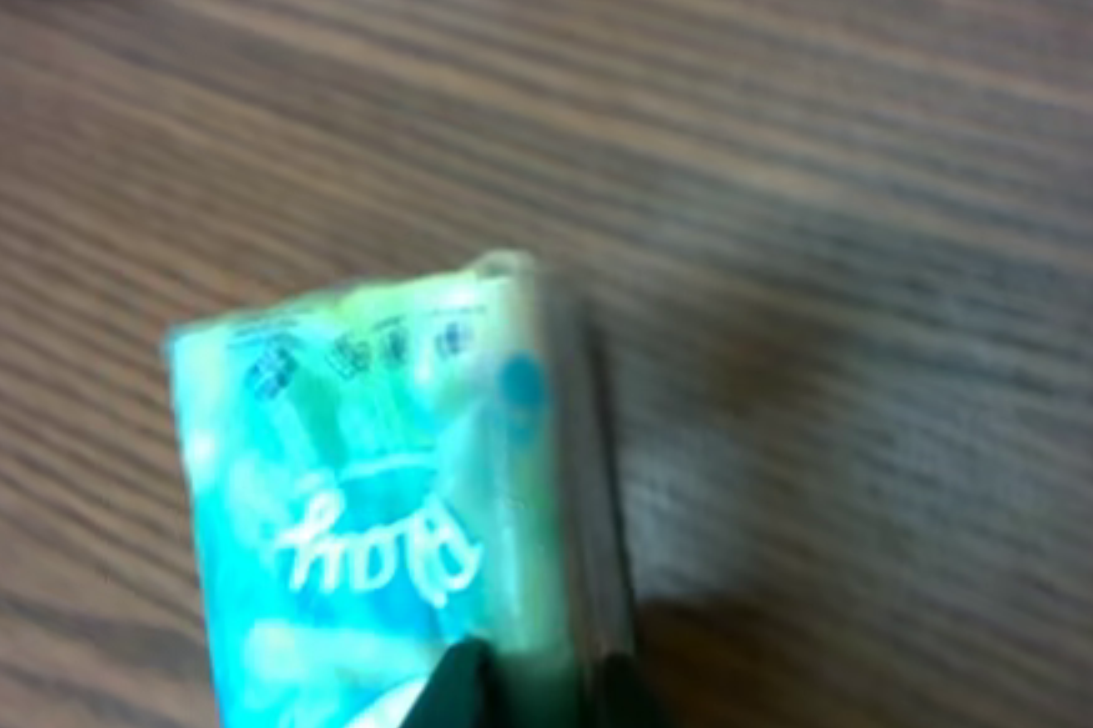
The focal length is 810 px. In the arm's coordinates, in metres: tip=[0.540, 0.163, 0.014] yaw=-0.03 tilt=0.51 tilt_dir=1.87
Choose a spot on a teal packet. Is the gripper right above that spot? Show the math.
Teal packet: pixel (393, 457)
Where the gripper would land: (565, 692)
Offset right in the image ~ -0.019 m
Offset up in the image ~ 0.027 m
Image right, in the arm's axes = (cos(yaw), sin(yaw)) = (cos(-0.03), sin(-0.03)) = (1.000, -0.030)
Image up, in the arm's axes = (-sin(yaw), cos(yaw)) = (0.030, 1.000)
Move = offset right * image right + offset up * image up = -0.019 * (1.000, -0.030) + 0.027 * (0.030, 1.000) = (-0.018, 0.028) m
New position = tip + move = (0.540, 0.163) + (-0.018, 0.028) = (0.522, 0.191) m
Distance to move = sqrt((-0.018)**2 + 0.028**2) = 0.033 m
Lined up (within 0.02 m)? 0.033 >= 0.02, so no
